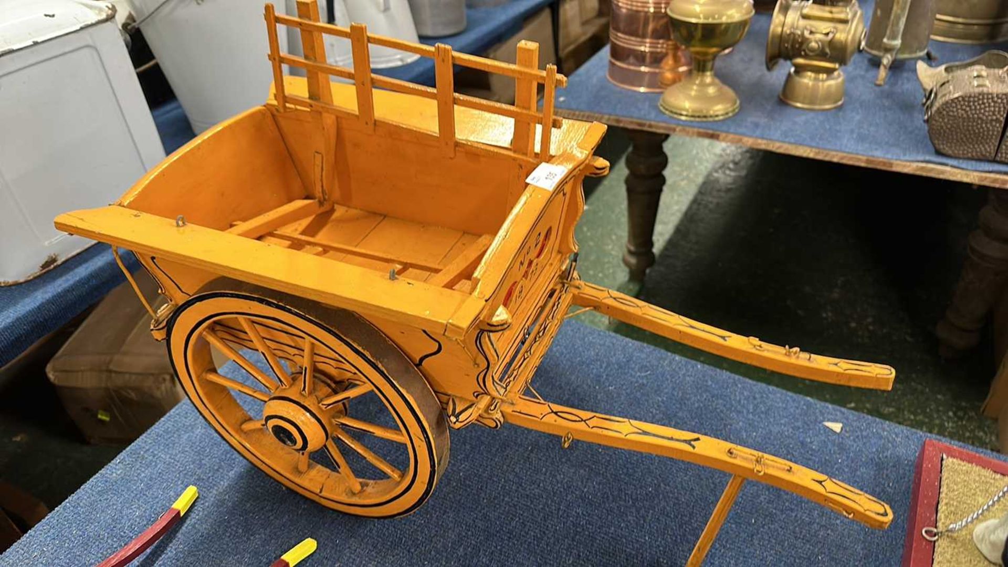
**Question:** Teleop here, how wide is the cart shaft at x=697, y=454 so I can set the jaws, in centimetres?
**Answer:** 3.0

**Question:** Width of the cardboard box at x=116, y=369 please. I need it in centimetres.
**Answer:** 28.4

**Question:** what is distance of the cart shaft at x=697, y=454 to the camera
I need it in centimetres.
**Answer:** 95.6

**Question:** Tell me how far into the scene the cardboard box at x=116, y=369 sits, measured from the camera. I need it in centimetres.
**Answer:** 146.4

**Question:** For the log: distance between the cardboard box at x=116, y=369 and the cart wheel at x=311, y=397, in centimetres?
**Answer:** 63.8

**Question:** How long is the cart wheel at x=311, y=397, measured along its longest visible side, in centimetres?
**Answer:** 34.6

